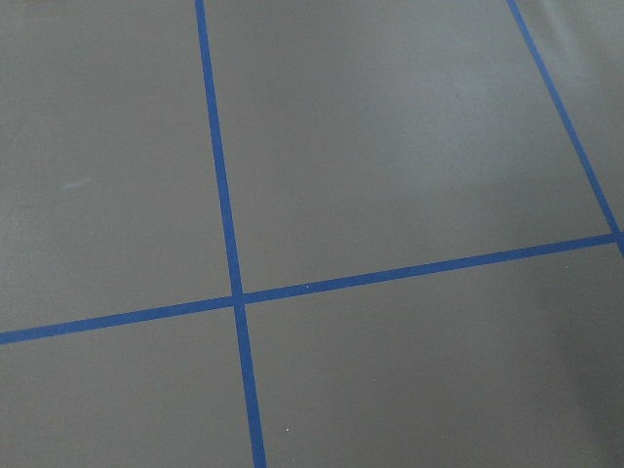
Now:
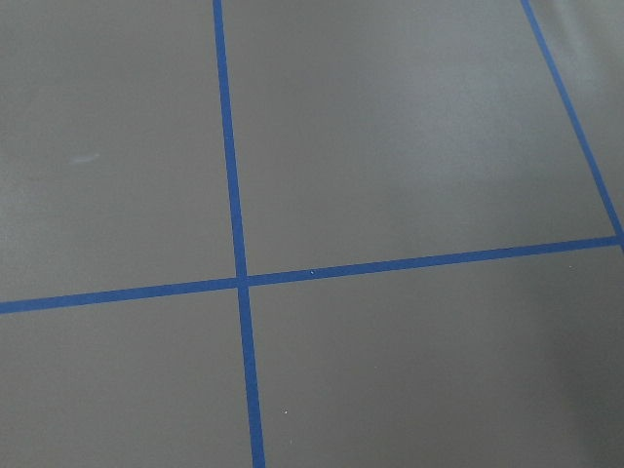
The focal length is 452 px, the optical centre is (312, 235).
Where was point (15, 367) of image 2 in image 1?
[14, 397]
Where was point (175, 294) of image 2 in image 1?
[172, 316]
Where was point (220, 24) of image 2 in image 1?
[206, 40]
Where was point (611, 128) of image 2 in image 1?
[603, 124]
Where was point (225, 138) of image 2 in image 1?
[215, 156]
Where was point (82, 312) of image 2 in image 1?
[79, 339]
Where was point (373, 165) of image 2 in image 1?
[365, 174]
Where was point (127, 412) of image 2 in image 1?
[128, 438]
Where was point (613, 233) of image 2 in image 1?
[609, 231]
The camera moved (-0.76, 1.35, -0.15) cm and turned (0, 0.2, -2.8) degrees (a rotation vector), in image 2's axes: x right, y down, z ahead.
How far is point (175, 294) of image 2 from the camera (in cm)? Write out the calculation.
Match in image 1: (172, 316)
Lens distortion: small
Without the rotation = (172, 316) rotated by (0, -0.2, 2.8) degrees = (166, 309)
Shift in y = 309 - 294 = 15 px
Pixels from centre = 309 - 235 = 74 px
Depth = (focal length * move down - pixels from centre * move ahead) / shift = (452 * 1.35 - 74 * (-0.15)) / 15 = (610.2 - (-11.1)) / 15 = 621.3 / 15 = 41.4 cm
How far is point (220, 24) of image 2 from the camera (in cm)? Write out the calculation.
Match in image 1: (206, 40)
Lens distortion: small
Without the rotation = (206, 40) rotated by (0, -0.2, 2.8) degrees = (214, 35)
Shift in y = 35 - 24 = 11 px
Pixels from centre = 35 - 235 = -200 px
Depth = (focal length * move down - pixels from centre * move ahead) / shift = (452 * 1.35 - (-200) * (-0.15)) / 11 = (610.2 - 30) / 11 = 580.2 / 11 = 52.7 cm
